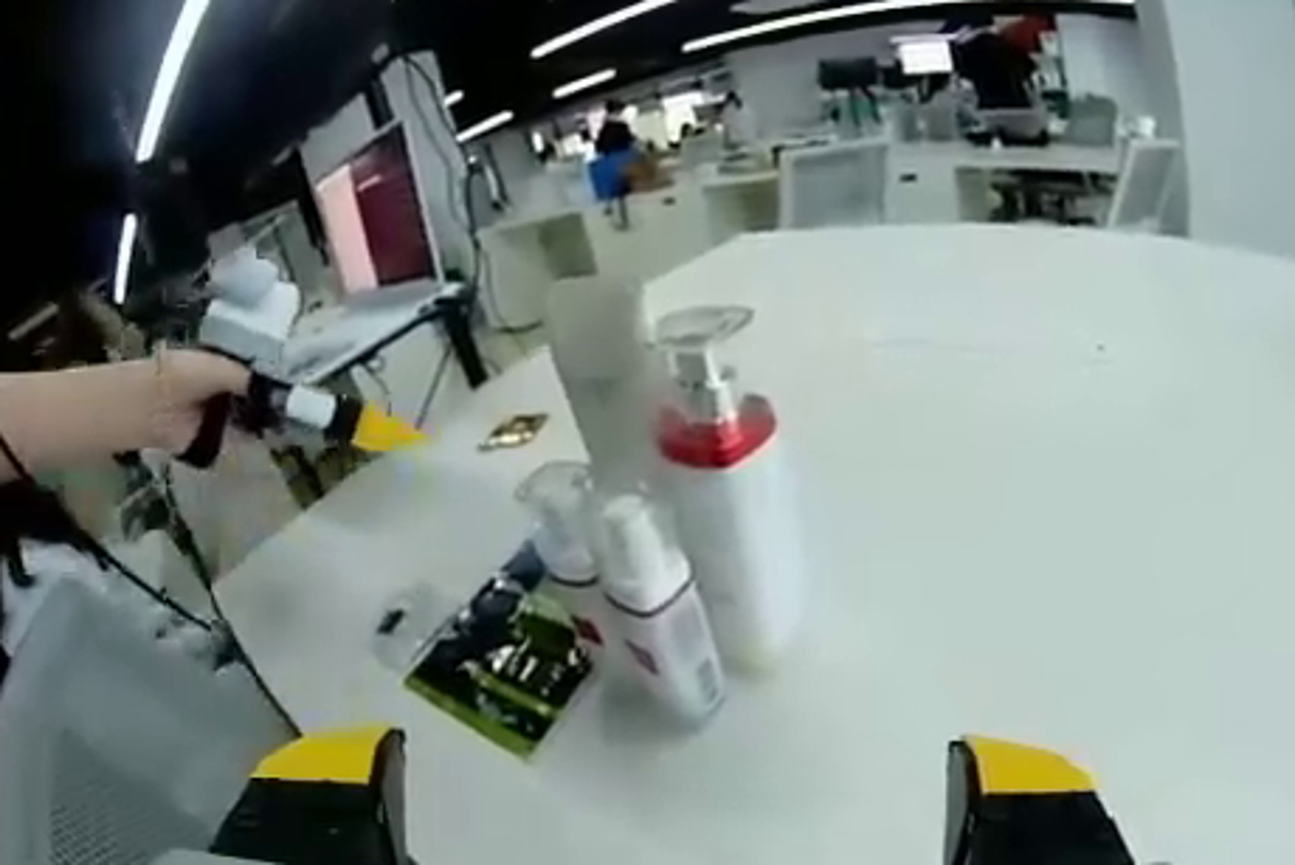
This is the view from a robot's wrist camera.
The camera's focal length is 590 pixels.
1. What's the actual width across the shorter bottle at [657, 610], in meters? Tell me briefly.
For the shorter bottle at [657, 610], the width is 0.03 m.
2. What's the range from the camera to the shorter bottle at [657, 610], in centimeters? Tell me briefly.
Looking through the camera, the shorter bottle at [657, 610] is about 21 cm away.
